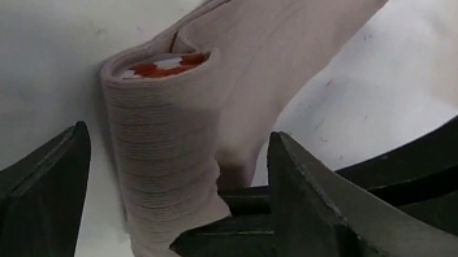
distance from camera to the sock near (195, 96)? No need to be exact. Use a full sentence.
From where the picture was taken, the sock near (195, 96) is about 16 cm away.
